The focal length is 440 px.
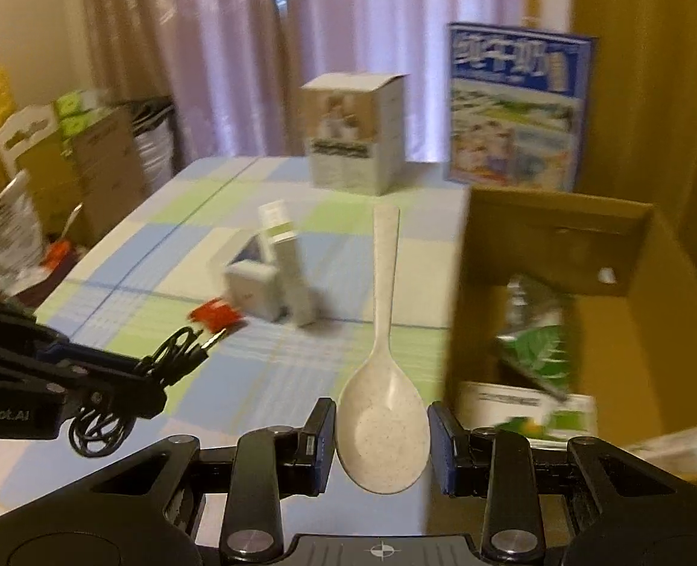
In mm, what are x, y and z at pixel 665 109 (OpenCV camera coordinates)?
(568, -326, 629)

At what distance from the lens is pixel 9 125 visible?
1.19 m

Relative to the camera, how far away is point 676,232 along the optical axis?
0.76m

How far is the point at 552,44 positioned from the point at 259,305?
521mm

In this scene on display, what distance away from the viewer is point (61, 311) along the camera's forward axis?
54.9cm

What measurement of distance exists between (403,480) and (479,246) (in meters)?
0.40

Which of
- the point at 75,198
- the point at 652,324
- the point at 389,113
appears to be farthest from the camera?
the point at 75,198

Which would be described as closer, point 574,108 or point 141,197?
point 574,108

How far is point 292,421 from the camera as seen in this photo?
384mm

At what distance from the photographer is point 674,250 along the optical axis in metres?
0.34

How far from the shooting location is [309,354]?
1.475 feet

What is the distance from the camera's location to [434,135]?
63.48 inches

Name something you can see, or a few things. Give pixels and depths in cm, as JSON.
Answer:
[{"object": "cardboard box", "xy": [557, 223], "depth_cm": 44.2}]

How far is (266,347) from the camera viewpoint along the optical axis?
1.519ft

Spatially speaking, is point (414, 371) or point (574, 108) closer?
point (414, 371)

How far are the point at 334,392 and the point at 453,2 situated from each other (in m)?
1.40

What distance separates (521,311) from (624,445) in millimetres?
170

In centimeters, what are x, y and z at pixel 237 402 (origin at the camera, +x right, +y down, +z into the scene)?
(-10.5, 11.1, 40.6)
